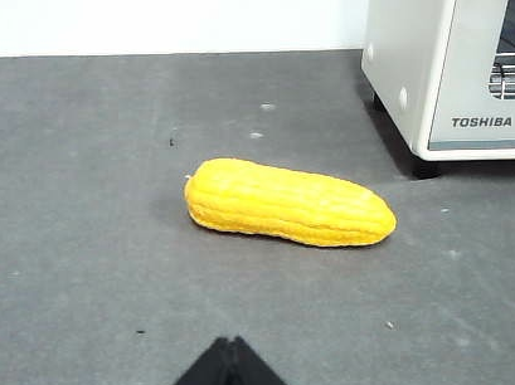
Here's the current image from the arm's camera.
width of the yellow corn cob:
1.7 inches
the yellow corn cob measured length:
5.3 inches
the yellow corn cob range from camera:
14.1 inches
